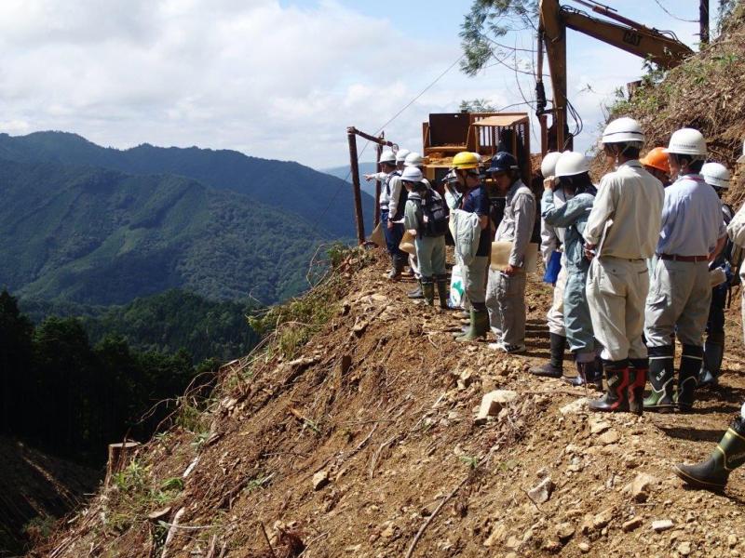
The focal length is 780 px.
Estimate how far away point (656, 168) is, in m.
5.465
